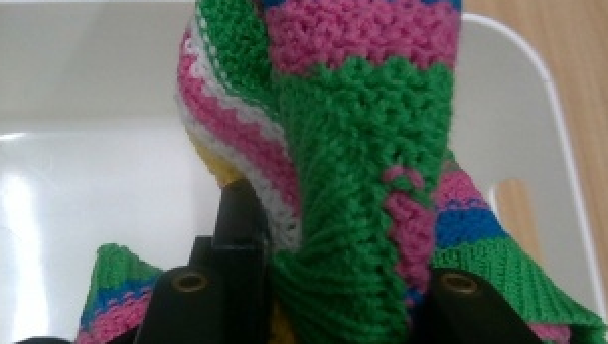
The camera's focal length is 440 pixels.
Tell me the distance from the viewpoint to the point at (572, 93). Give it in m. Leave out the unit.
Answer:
0.333
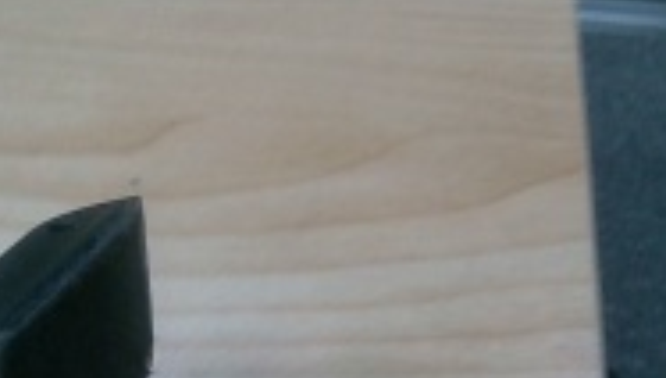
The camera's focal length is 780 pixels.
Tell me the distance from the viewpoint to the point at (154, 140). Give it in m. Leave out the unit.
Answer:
0.182
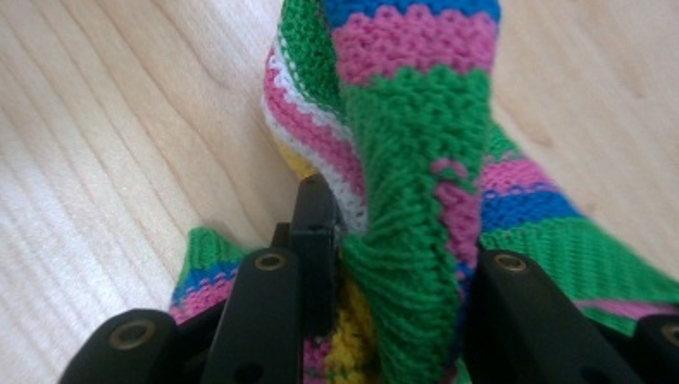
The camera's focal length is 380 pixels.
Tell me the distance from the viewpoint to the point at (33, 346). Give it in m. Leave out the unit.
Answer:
0.099
